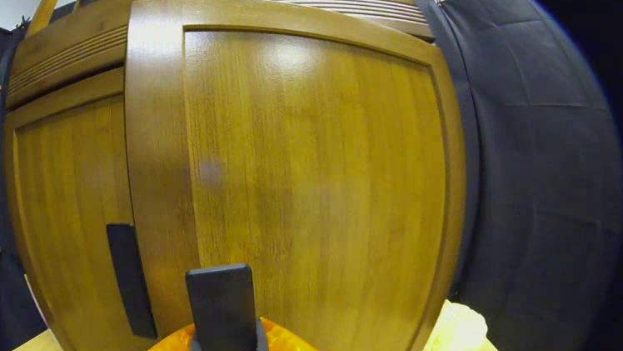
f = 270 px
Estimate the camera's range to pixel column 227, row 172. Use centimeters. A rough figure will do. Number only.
15
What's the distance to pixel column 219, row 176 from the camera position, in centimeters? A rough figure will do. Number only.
14
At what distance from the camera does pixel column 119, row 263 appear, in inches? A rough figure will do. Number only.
7
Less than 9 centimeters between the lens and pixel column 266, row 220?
nope
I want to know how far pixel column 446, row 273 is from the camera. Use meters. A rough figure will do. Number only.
0.26
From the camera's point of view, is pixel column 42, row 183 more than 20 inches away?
nope
